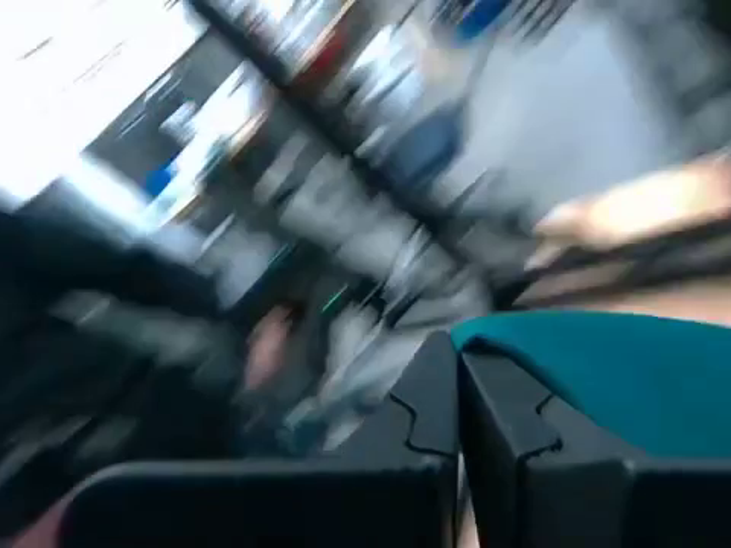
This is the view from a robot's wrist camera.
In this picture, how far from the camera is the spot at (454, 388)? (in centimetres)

Around 7.6 centimetres.

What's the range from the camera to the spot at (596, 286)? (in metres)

Depth: 0.568 metres.

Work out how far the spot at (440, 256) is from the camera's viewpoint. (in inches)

Looks like 24.4 inches.

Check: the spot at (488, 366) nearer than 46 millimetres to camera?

no

